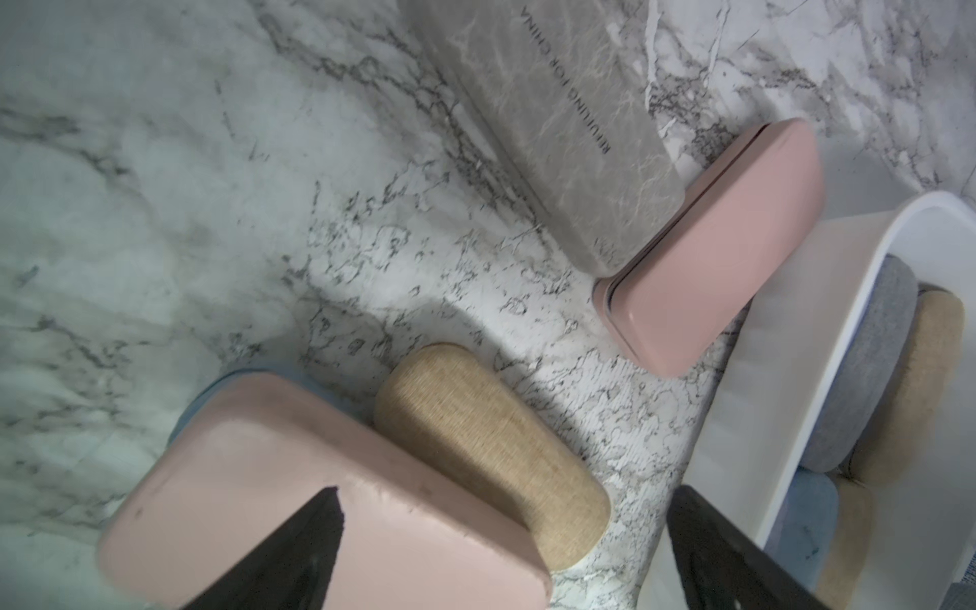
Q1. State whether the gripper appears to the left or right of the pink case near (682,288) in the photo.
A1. left

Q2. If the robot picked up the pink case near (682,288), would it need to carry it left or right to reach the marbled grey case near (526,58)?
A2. left

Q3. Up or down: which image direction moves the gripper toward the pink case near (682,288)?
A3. up

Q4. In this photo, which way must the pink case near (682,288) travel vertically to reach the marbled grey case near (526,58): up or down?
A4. up

